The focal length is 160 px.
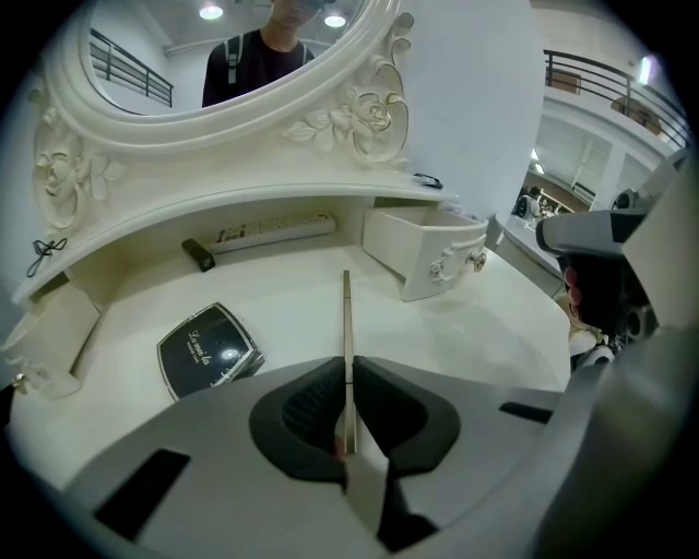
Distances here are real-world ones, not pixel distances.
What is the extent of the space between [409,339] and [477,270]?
0.117 meters

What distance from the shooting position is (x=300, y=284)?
0.171m

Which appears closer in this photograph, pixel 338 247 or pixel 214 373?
pixel 214 373

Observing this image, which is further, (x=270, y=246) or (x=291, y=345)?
(x=270, y=246)

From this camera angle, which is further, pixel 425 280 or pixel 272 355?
pixel 425 280

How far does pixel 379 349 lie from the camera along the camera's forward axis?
12.3 cm

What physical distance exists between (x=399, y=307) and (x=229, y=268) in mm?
202

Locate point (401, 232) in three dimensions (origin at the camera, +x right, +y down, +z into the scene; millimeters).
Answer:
(54, -46, 161)

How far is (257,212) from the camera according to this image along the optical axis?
0.230 metres

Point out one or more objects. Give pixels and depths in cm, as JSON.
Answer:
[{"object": "open drawer", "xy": [428, 253], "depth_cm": 13.8}, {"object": "compact", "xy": [208, 349], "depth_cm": 8.5}]

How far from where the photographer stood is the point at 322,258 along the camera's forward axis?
0.211 meters

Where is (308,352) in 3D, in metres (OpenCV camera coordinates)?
(-0.029, 0.056, 0.116)

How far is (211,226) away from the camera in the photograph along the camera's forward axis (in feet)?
0.668

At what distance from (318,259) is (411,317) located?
0.426 feet

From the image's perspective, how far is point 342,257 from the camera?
0.218 meters

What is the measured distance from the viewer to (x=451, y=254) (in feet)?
0.476

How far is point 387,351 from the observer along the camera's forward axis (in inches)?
4.85

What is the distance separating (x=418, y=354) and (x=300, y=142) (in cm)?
30.0
